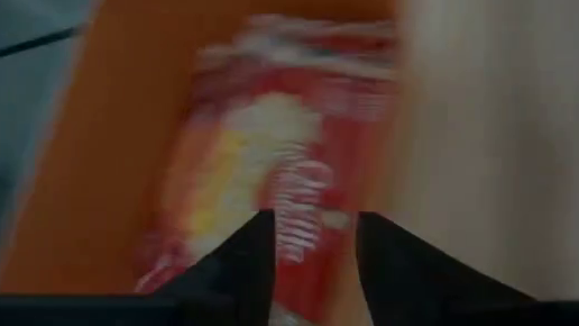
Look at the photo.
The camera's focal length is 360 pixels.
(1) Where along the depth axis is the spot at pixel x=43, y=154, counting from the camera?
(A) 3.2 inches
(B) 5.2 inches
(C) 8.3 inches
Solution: (C)
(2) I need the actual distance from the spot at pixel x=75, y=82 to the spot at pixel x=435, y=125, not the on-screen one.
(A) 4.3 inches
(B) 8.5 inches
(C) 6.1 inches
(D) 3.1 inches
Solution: (B)
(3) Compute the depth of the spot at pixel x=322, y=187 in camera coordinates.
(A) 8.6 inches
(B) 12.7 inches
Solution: (A)
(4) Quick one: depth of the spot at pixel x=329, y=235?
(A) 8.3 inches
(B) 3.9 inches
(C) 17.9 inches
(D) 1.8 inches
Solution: (A)
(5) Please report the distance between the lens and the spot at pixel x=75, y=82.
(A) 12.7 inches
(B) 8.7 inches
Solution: (B)
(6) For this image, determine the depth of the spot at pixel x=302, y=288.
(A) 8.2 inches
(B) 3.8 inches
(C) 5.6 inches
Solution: (A)
